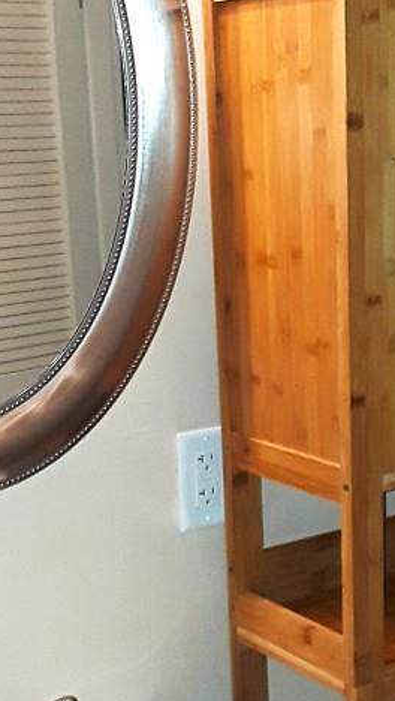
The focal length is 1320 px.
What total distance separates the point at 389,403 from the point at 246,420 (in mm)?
252

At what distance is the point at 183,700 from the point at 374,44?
85cm

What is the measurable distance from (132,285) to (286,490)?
1.21 ft

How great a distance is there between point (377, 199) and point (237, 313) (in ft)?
0.91

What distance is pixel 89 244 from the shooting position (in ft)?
4.86

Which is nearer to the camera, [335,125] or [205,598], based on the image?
[335,125]

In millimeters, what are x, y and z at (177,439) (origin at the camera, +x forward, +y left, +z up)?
(1610, 24, -109)

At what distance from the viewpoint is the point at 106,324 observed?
4.92ft

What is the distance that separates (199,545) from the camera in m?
1.65

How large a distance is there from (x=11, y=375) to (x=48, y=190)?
0.20 metres

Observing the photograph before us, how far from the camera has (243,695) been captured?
5.46ft

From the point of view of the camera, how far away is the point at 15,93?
56.4 inches

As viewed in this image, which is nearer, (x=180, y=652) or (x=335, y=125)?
(x=335, y=125)

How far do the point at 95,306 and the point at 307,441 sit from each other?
0.92 ft

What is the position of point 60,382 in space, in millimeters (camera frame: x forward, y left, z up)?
(1482, 151, -36)

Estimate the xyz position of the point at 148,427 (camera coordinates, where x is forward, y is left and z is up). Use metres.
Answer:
(1.58, 0.06, -0.09)

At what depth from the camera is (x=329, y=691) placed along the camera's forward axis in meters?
1.79

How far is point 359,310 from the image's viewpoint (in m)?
1.33

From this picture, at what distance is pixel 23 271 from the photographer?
1448 mm

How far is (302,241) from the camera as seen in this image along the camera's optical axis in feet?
4.65
